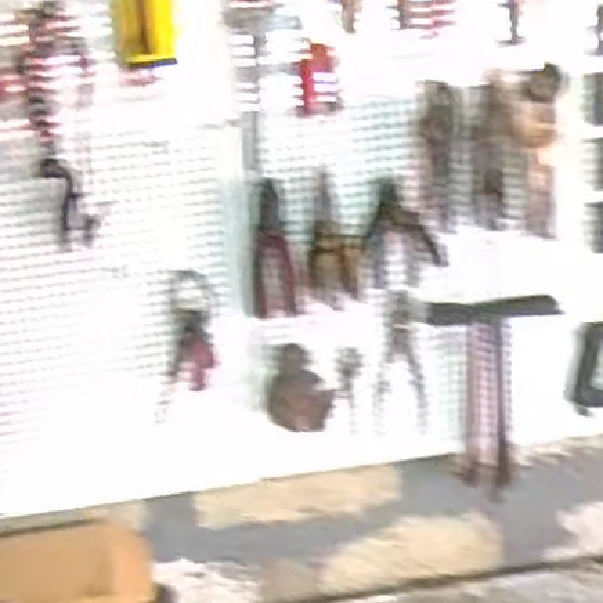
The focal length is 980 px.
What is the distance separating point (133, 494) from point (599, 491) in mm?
888

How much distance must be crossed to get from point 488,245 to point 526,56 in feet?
0.945

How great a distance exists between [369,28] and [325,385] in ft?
1.808

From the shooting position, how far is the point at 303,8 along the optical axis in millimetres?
1350

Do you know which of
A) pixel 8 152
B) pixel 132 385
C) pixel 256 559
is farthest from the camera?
pixel 256 559

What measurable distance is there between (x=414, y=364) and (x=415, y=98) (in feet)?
1.397

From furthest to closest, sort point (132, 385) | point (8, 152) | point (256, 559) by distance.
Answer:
point (256, 559) → point (132, 385) → point (8, 152)

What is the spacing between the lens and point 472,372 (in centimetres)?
158.5

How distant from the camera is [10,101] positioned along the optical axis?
128.6 centimetres

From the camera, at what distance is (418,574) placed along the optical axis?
1.765 metres

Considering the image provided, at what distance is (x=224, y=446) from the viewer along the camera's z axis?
1546 millimetres

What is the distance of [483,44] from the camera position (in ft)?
4.599

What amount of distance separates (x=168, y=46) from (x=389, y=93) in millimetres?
324

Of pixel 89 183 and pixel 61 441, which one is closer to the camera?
pixel 89 183

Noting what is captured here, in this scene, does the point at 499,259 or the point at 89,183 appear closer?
the point at 89,183

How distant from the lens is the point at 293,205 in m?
1.443

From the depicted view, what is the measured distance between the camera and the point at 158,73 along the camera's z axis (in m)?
1.343

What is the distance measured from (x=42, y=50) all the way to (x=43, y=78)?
0.121 feet

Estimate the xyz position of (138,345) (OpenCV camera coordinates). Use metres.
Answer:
(-0.246, 0.065, 1.462)

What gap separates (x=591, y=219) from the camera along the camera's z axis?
1536 mm

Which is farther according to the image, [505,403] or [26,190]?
[505,403]

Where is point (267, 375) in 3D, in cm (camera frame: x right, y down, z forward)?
(-5.4, 11.4, 152.6)

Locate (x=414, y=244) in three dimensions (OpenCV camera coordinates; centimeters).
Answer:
(16.9, -8.8, 149.4)
